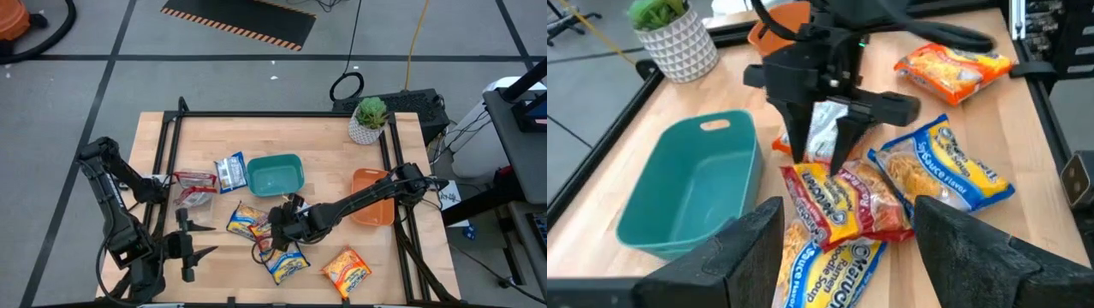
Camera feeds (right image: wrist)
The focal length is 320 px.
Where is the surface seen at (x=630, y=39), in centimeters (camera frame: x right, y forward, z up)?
(-203.9, 345.5, 122.6)

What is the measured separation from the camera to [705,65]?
0.72 meters

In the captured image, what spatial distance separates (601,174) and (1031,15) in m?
0.86

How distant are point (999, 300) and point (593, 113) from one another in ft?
10.65

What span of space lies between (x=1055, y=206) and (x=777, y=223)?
1.195 feet

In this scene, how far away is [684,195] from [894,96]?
35.2 cm

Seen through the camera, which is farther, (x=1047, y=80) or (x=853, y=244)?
(x=1047, y=80)

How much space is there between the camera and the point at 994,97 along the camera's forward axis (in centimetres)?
46.8

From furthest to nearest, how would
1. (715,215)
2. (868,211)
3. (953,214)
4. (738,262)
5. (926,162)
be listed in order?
1. (715,215)
2. (926,162)
3. (868,211)
4. (953,214)
5. (738,262)

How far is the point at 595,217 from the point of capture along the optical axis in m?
0.51

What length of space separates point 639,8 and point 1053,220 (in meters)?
0.77

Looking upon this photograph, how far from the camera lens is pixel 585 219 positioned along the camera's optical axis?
1.685 ft

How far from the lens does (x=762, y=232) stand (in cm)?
7.9

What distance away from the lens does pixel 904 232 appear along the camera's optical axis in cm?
33.9

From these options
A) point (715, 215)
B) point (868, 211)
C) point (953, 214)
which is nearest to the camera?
point (953, 214)

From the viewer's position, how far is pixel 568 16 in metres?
4.29

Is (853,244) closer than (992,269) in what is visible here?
No

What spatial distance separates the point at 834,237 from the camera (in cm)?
31.3

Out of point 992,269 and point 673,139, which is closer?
point 992,269

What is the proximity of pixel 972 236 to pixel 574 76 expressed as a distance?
4.15m

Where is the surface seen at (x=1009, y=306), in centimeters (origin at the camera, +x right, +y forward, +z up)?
(3.6, 6.1, -2.9)

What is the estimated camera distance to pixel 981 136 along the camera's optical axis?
1.401 feet

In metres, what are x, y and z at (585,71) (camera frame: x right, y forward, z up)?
(-2.396, 3.274, 0.840)
